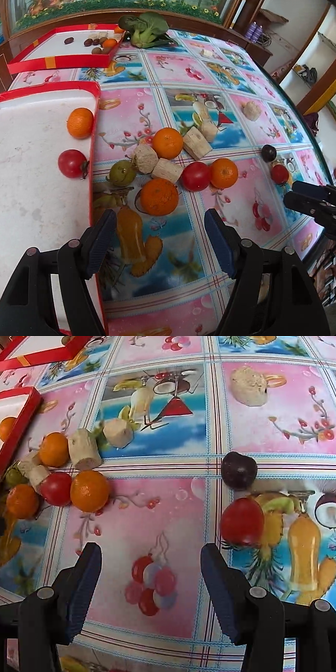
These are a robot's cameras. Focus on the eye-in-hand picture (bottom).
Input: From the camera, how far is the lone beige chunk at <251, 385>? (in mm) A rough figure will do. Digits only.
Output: 182
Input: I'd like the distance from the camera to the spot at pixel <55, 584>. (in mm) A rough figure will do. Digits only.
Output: 79
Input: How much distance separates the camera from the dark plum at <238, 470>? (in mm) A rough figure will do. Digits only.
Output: 163
